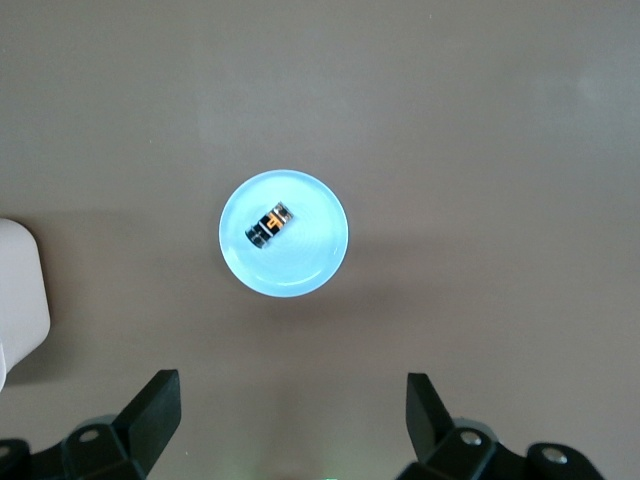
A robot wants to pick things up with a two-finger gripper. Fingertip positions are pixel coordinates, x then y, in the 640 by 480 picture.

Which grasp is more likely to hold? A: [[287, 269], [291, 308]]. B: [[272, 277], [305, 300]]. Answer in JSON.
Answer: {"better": "A", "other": "slips"}

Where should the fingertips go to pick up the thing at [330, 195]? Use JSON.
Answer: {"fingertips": [[326, 241], [352, 246]]}

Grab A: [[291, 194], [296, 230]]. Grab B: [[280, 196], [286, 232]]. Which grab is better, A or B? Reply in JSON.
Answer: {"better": "B", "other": "slips"}

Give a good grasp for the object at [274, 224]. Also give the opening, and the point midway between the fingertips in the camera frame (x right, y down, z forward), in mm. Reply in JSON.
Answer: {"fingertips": [[257, 211], [282, 235]], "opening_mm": 50, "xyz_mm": [-76, -26, 560]}

